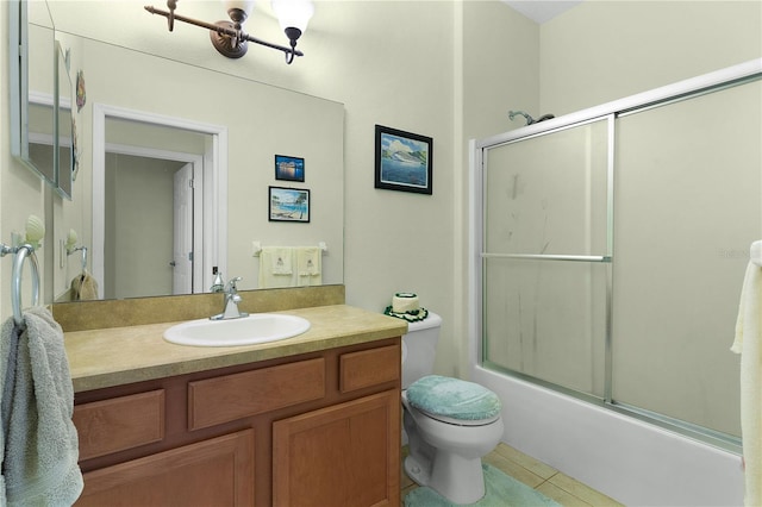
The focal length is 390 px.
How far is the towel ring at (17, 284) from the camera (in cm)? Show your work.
Endpoints: (21, 246), (20, 324)
True span ≈ 12.7 cm
Span in pixels = √((21 − 20)² + (324 − 246)²) = 78 px
Depth = focal length × true span ÷ span in pixels = 390 × 12.7 ÷ 78 = 63.5 cm
